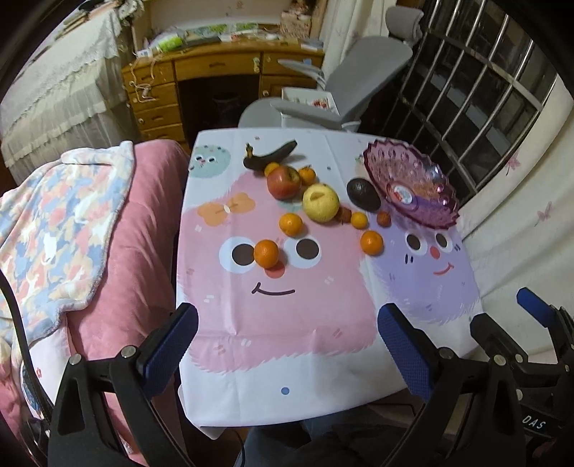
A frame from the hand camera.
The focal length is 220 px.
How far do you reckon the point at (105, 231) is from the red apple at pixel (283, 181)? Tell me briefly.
It comes to 51.0cm.
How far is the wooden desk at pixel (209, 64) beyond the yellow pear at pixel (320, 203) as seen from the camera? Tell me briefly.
I'd say 47.1cm.
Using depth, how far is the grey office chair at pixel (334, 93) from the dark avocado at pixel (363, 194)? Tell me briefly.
~71.9cm
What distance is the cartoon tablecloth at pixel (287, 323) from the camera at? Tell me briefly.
Depth: 32.6cm.
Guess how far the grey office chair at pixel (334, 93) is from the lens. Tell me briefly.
Close to 82.4cm.
